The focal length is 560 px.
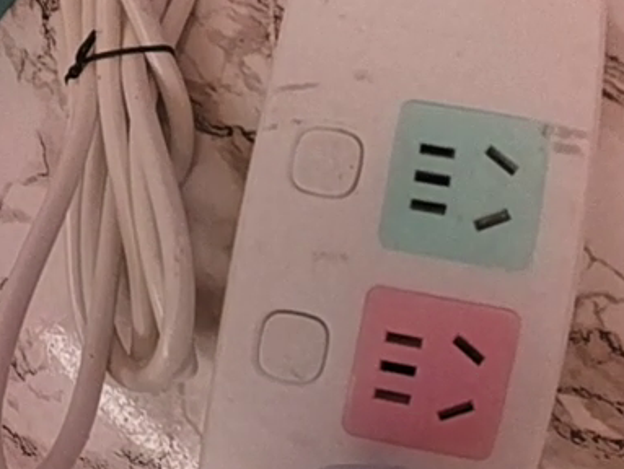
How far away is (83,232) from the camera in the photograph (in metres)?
0.15

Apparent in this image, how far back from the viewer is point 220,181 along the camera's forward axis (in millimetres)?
162

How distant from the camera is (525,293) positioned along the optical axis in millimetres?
113

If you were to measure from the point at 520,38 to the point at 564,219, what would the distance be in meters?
0.04

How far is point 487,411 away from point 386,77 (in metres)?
0.08

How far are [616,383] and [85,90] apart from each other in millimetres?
167

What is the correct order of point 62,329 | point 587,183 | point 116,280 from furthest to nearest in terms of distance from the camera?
point 62,329
point 116,280
point 587,183

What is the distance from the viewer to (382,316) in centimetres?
11.9

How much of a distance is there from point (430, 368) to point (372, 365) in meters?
0.01

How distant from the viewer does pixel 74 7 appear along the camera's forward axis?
0.15 metres

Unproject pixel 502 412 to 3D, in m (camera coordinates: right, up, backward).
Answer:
(0.041, -0.038, -0.112)

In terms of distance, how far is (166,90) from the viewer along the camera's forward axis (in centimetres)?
14.9

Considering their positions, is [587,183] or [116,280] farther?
[116,280]

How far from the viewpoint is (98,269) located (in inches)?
5.77

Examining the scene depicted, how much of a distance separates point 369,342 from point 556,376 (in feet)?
0.14

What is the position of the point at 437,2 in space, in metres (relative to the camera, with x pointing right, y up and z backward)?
(0.029, 0.055, -0.122)

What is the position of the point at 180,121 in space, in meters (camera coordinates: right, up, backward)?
(-0.037, 0.032, -0.152)

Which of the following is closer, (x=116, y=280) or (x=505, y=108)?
(x=505, y=108)

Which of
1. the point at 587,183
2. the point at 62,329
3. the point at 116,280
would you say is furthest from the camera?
the point at 62,329

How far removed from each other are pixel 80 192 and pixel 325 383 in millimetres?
89

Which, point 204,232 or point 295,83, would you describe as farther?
point 204,232

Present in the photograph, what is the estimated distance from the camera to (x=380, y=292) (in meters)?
0.12

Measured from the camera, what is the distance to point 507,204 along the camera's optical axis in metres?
0.12
